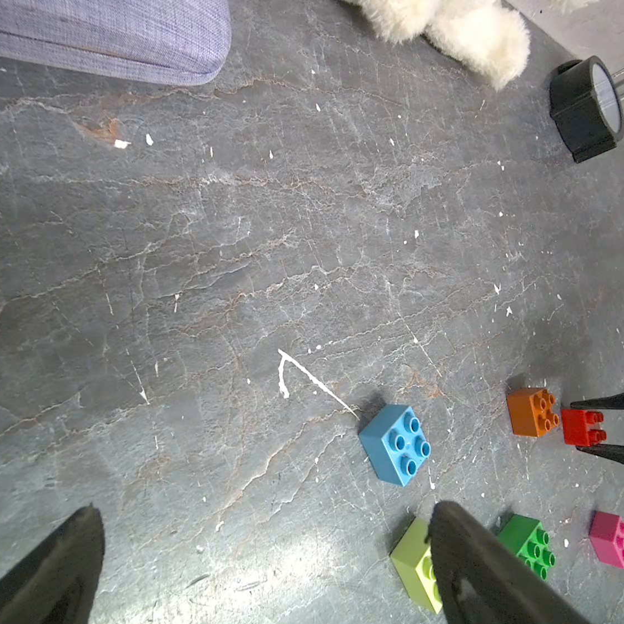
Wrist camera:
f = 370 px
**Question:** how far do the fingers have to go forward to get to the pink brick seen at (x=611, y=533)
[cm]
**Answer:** 16.7 centimetres.

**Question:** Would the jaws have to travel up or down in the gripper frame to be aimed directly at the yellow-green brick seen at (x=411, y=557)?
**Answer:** You'd move down.

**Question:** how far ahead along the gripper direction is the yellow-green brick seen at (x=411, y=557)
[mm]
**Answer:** Still 75 millimetres.

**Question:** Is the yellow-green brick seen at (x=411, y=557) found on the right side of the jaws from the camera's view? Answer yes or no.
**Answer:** Yes

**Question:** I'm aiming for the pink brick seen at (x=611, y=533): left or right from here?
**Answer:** For the pink brick seen at (x=611, y=533), it's right.

